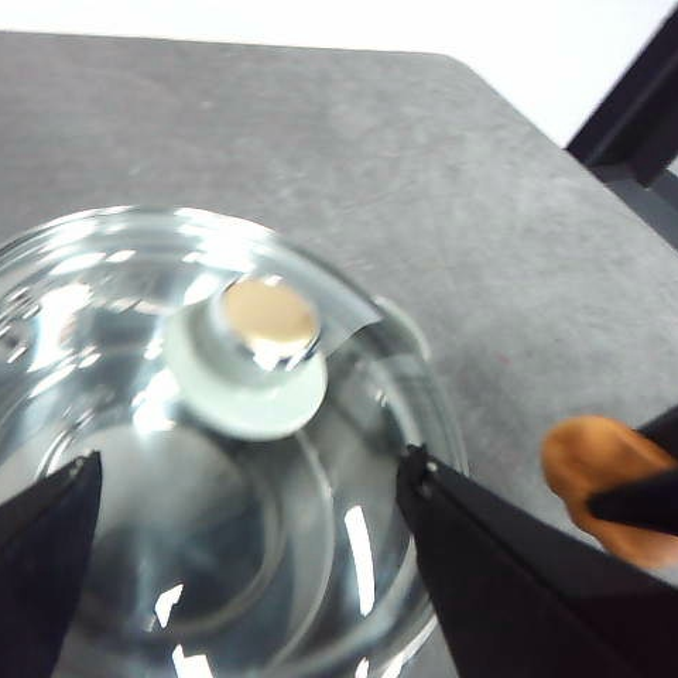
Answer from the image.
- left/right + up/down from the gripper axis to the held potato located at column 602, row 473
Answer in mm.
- To center the held potato located at column 602, row 473 on the tool axis, the gripper moves 138 mm to the right and 67 mm down.
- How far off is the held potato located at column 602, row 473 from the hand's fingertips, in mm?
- The fingertips are 186 mm from the held potato located at column 602, row 473.
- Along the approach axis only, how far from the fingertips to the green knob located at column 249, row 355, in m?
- 0.10 m ahead.
